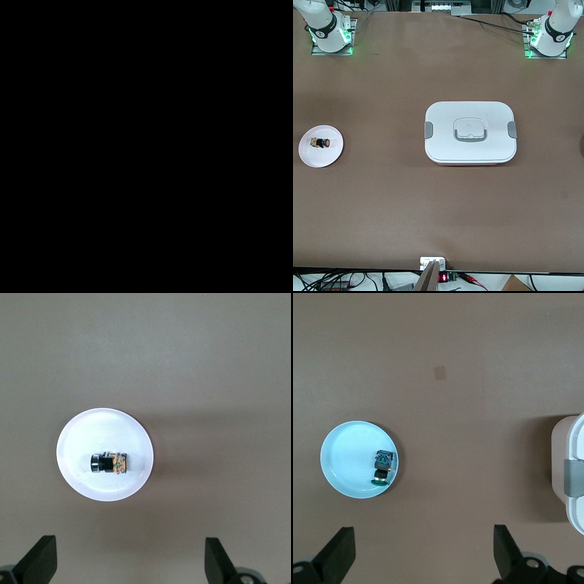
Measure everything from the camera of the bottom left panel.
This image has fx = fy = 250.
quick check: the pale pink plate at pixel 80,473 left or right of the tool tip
left
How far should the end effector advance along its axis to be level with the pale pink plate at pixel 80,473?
13.6 in
